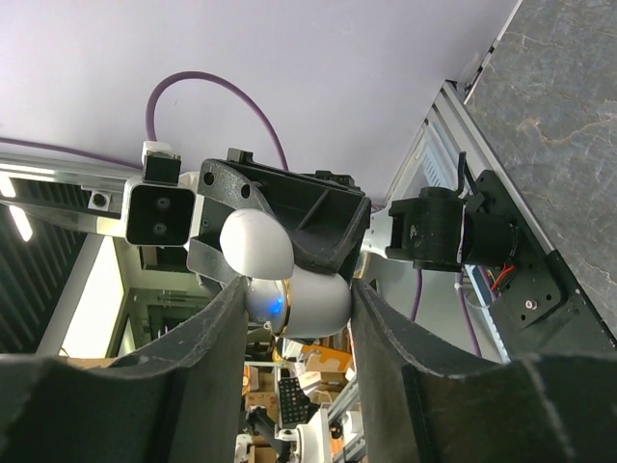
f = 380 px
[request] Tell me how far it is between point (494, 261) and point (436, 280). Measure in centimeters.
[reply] 16.9 centimeters
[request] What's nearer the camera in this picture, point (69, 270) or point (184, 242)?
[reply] point (184, 242)
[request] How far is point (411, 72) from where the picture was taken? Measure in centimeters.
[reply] 60.9 centimeters
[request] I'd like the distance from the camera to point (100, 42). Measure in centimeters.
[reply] 54.3 centimeters
